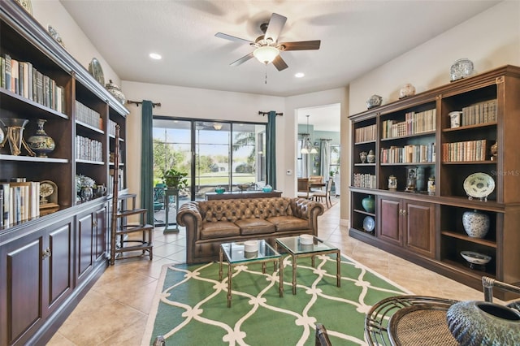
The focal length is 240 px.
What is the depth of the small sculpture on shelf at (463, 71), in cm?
284.0
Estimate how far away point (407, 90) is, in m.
3.580
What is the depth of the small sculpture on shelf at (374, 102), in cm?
420.3
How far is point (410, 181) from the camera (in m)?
3.801
